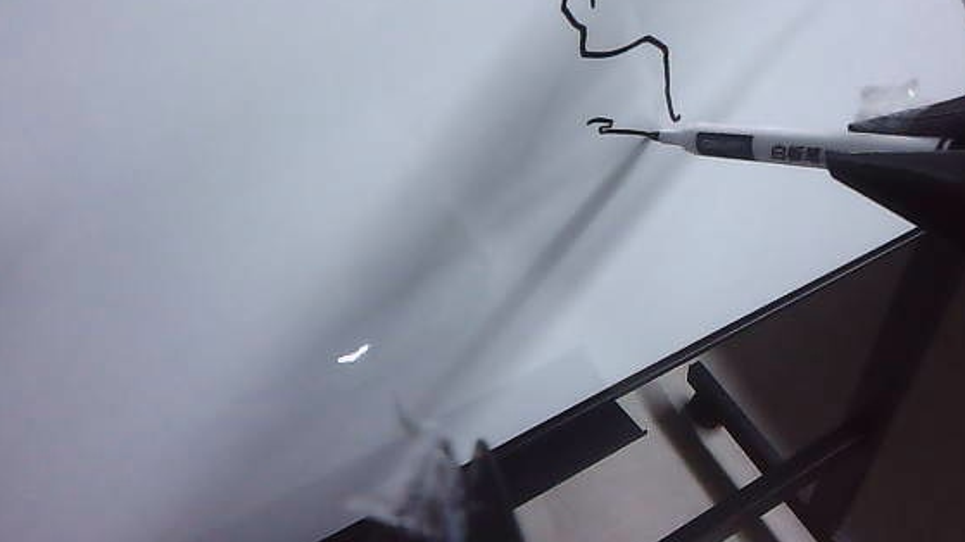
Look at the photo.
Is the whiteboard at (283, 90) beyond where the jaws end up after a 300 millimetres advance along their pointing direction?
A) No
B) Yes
A) No
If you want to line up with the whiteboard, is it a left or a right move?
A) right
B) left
B) left
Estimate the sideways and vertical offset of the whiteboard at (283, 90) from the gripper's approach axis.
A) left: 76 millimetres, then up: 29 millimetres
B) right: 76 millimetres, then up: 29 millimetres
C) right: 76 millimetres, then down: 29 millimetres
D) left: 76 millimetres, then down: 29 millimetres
D) left: 76 millimetres, then down: 29 millimetres
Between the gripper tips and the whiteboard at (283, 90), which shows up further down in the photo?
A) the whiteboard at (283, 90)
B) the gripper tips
B) the gripper tips
